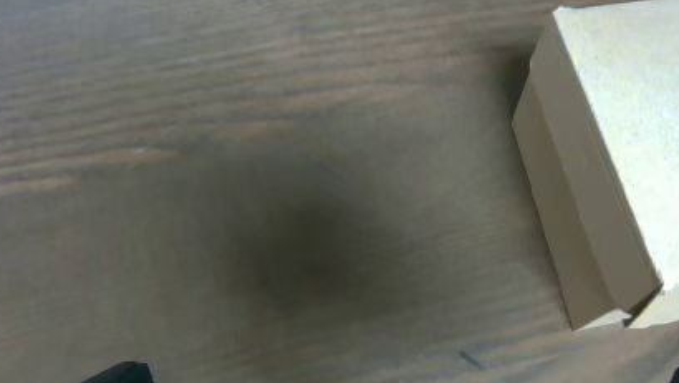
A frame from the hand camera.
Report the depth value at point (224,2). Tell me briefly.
The z-distance from the camera to point (224,2) is 393 millimeters.

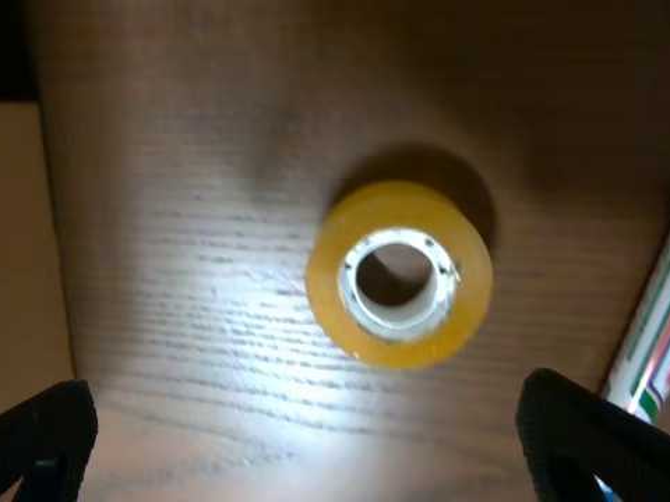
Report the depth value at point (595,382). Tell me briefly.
The z-distance from the camera to point (595,382) is 163 millimeters.

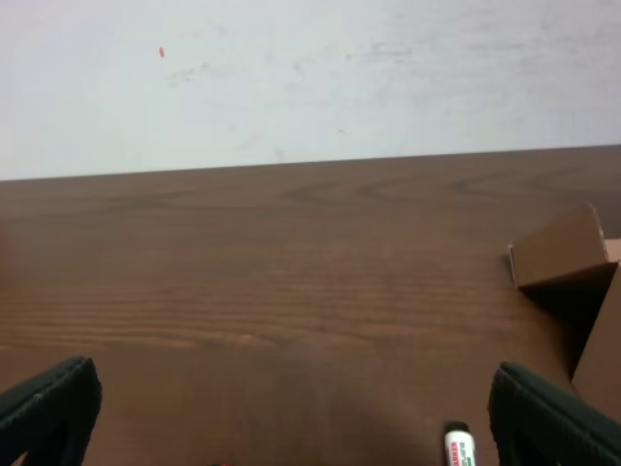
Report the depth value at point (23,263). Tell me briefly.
The z-distance from the camera to point (23,263) is 446 millimeters.

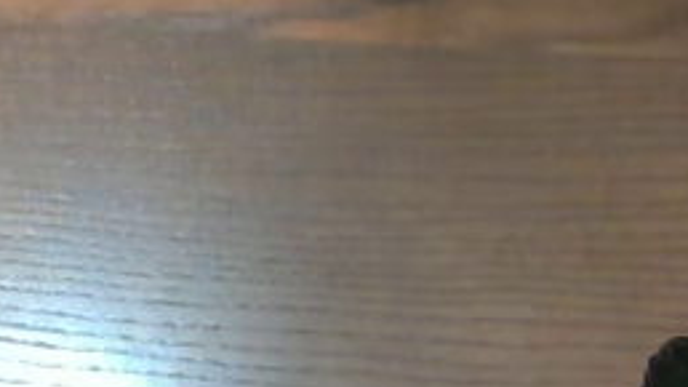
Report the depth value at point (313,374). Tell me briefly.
The z-distance from the camera to point (313,374) is 246 millimeters.

